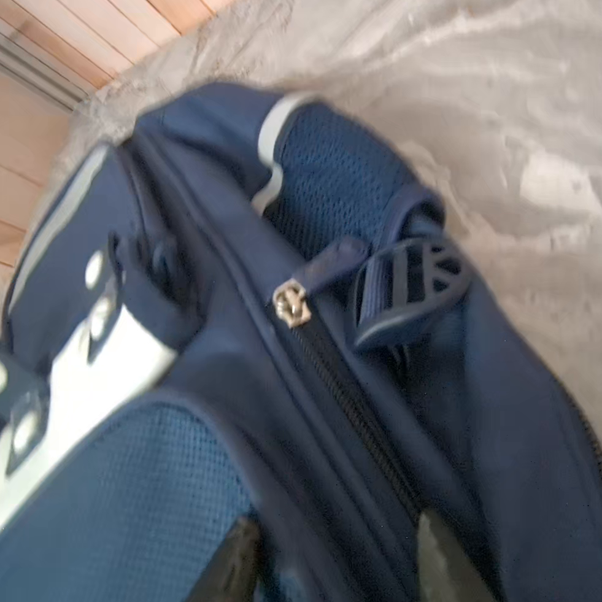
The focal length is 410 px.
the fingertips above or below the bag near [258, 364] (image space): Below.
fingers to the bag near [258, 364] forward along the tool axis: 30 mm.
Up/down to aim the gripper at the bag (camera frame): Up.
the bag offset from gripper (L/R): 19 mm left.
